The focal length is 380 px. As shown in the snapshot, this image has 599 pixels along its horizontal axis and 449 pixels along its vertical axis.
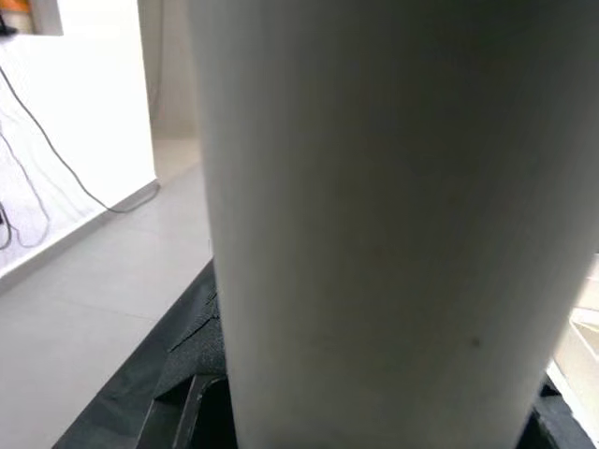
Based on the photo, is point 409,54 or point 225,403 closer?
point 409,54

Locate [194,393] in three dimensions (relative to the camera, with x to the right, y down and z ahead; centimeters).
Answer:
(-1.8, 2.9, 6.4)

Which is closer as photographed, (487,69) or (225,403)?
(487,69)

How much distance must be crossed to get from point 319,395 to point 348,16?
0.055 m

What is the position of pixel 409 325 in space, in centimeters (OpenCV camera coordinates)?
(1.5, 1.5, 5.3)

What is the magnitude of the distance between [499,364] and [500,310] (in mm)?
10

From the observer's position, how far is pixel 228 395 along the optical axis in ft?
0.217

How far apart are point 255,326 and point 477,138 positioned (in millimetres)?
42

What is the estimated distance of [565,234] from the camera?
0.051 meters

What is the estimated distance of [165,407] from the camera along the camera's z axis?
64mm

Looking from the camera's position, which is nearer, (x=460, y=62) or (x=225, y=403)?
(x=460, y=62)

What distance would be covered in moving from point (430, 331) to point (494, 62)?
0.036 m

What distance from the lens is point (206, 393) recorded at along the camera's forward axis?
0.064m

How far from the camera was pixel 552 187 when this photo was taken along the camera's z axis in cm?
4.9

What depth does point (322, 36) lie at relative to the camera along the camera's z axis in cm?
4.6

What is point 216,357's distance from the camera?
67 millimetres

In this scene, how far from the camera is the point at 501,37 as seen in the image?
4.4cm

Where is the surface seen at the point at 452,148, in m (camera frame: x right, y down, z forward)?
(0.019, -0.009, 0.046)

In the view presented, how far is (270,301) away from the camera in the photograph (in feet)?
0.186

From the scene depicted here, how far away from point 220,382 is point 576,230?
0.196 feet

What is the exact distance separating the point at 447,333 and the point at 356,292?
1.5 cm
